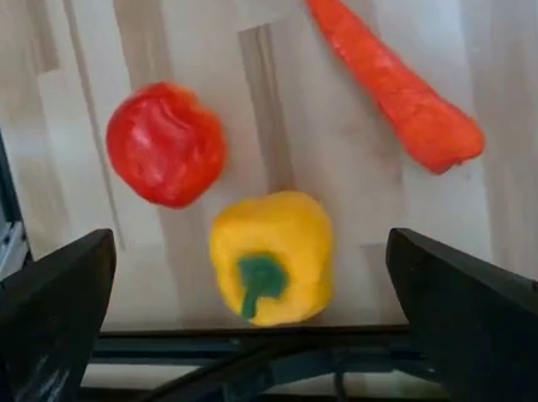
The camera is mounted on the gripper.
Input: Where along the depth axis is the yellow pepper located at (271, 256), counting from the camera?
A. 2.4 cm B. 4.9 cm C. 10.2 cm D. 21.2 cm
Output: D
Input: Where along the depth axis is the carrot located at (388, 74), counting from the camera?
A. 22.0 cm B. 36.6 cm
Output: A
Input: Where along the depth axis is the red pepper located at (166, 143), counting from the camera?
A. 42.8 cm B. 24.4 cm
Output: B
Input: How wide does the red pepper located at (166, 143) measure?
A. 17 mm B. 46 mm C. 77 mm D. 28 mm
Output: C
